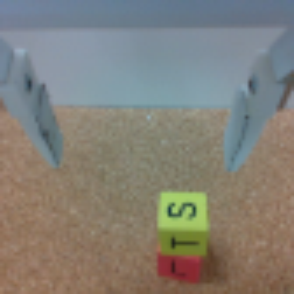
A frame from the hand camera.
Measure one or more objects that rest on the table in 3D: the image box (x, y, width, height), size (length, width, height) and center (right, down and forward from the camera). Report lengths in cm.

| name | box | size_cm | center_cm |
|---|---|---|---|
| red letter cube | [158, 245, 45, 39] | [3.5, 0.8, 3.6] | [2.6, 9.7, 29.6] |

